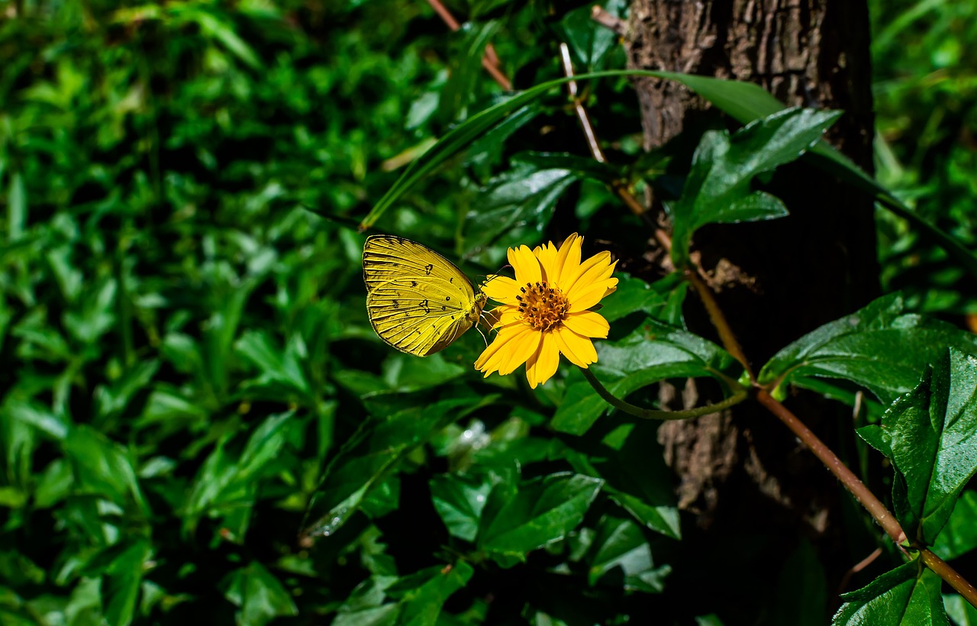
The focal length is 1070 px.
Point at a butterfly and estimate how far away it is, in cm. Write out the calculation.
Position in the image: (416, 295)
Edge pixels: (363, 245), (459, 336)
Span in the image = sqrt((459 - 363)**2 + (336 - 245)**2) = 132 px
True span ~ 2.7 cm
Distance from the camera = focal length * true span / span in the image = 1070 * 2.7 / 132 = 21.9 cm
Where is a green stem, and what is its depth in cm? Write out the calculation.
Position in the image: (652, 412)
Edge pixels: (590, 385), (743, 401)
Span in the image = sqrt((743 - 590)**2 + (401 - 385)**2) = 154 px
True span ~ 2.8 cm
Distance from the camera = focal length * true span / span in the image = 1070 * 2.8 / 154 = 19.5 cm
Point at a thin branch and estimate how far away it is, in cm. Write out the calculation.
Position in the image: (595, 143)
Edge pixels: (560, 45), (652, 227)
Span in the image = sqrt((652 - 560)**2 + (227 - 45)**2) = 204 px
True span ~ 5.1 cm
Distance from the camera = focal length * true span / span in the image = 1070 * 5.1 / 204 = 26.8 cm
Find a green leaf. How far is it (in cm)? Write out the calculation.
Position in the image: (485, 119)
Edge pixels: (359, 224), (758, 87)
Span in the image = sqrt((758 - 359)**2 + (224 - 87)**2) = 422 px
True span ~ 9.3 cm
Distance from the camera = focal length * true span / span in the image = 1070 * 9.3 / 422 = 23.6 cm
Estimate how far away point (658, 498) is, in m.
0.24
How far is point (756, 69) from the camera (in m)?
0.25
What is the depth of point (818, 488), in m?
0.27
